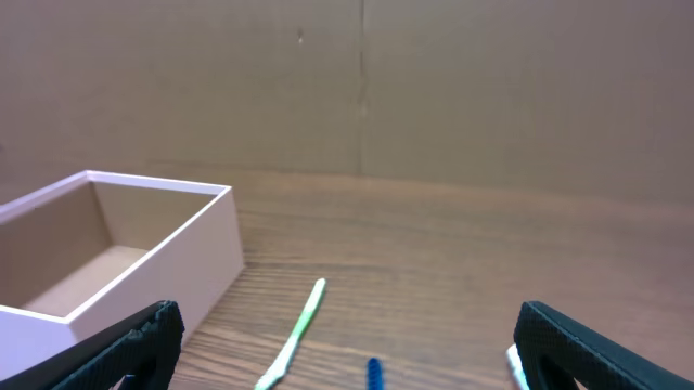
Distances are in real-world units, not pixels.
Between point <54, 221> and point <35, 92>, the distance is 522 mm.
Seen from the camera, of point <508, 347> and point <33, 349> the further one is point <508, 347>.
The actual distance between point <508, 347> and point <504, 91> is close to 377 mm.
